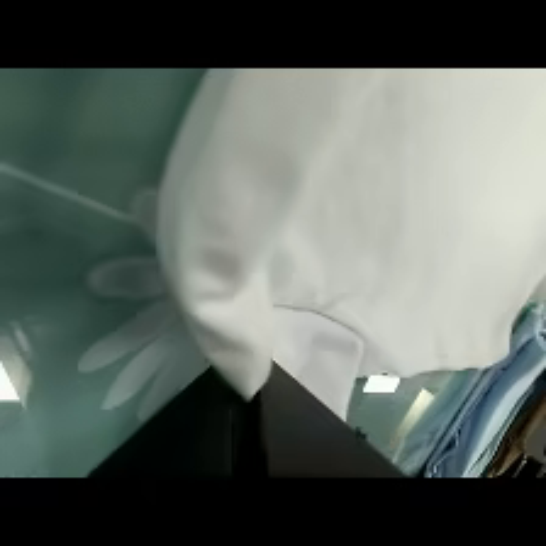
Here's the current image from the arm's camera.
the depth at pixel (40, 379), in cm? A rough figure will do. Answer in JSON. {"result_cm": 15}
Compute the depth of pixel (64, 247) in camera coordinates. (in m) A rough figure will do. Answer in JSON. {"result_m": 0.14}
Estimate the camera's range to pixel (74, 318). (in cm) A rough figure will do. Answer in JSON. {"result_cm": 15}
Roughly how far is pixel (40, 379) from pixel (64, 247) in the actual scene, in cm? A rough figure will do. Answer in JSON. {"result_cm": 4}
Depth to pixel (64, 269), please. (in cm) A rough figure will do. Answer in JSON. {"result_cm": 14}
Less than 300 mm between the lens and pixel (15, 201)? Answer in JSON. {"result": true}
